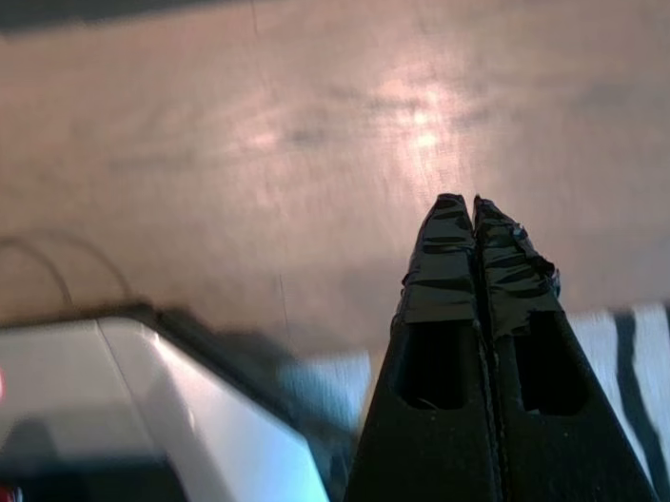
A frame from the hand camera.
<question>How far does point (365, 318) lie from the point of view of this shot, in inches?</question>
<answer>25.7 in</answer>
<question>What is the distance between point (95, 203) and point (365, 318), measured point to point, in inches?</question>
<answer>13.0 in</answer>
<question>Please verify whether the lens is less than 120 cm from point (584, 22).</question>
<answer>Yes</answer>
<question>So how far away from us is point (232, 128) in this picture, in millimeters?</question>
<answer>678 mm</answer>
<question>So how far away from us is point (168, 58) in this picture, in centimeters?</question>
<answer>69.0 cm</answer>
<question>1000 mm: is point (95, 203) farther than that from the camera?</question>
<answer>No</answer>
